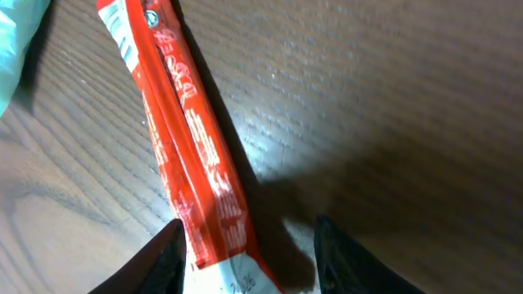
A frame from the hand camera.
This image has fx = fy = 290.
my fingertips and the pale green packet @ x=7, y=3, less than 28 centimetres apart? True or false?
true
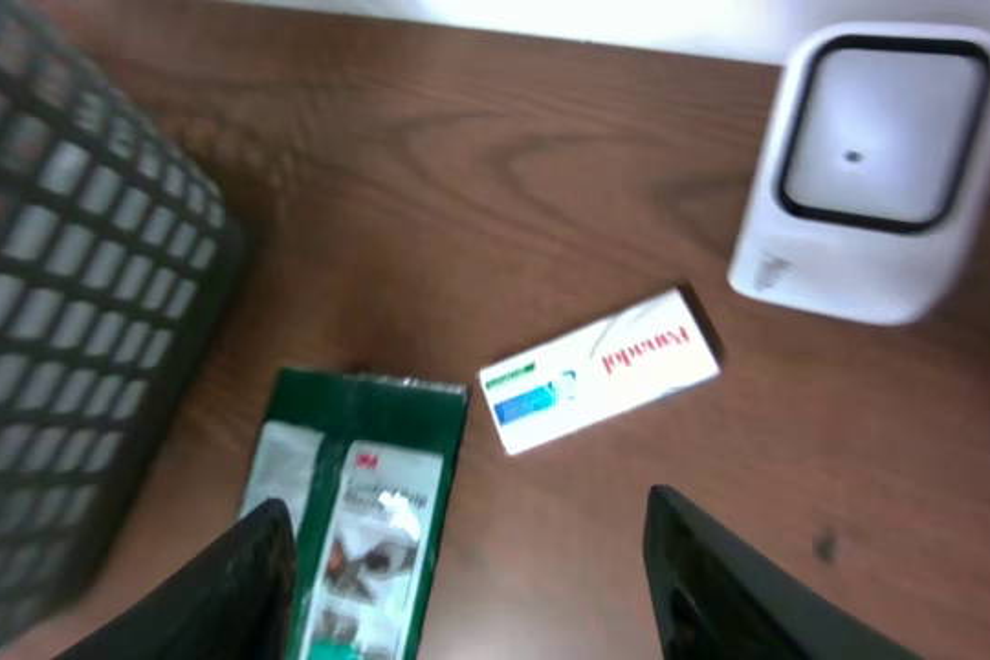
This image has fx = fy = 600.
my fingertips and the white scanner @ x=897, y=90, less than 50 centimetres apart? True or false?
true
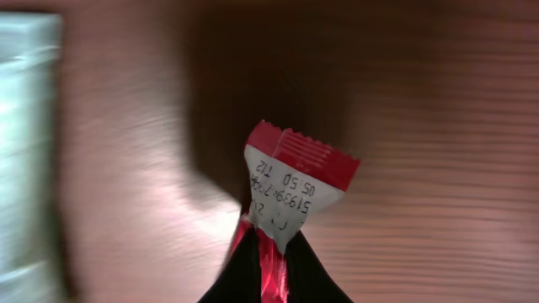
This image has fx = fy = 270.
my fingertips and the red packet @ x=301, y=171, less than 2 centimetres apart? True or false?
false
